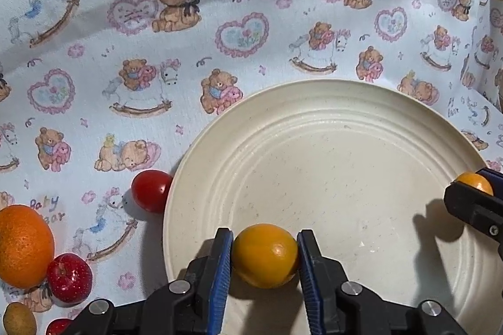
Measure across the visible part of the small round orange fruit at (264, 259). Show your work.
True span ≈ 2.8 cm
Edges: (264, 223), (264, 288)
Span in pixels = 288 − 223 = 65 px
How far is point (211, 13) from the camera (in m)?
0.14
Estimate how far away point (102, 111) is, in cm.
15.7
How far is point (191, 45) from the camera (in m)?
0.15
